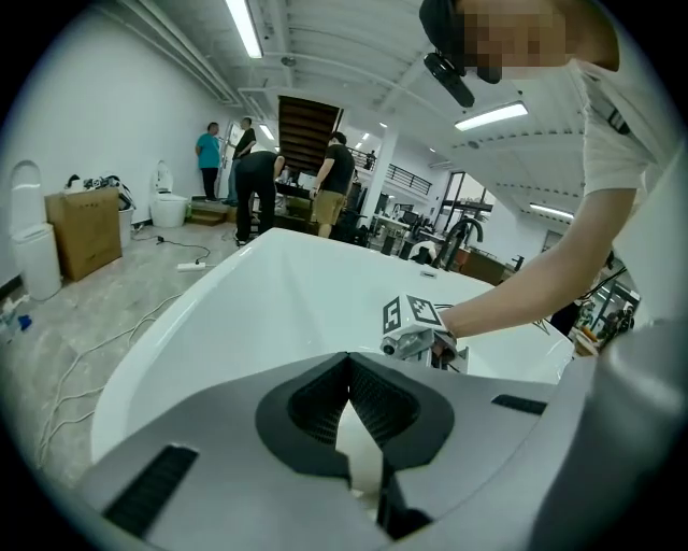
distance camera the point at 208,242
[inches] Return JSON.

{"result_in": 63.6}

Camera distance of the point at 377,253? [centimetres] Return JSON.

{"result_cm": 68.4}

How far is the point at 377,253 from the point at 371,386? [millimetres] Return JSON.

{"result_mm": 637}

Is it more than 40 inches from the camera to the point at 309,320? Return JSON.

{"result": false}

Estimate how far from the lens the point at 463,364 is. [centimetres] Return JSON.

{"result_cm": 19.3}

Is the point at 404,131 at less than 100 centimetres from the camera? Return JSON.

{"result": false}

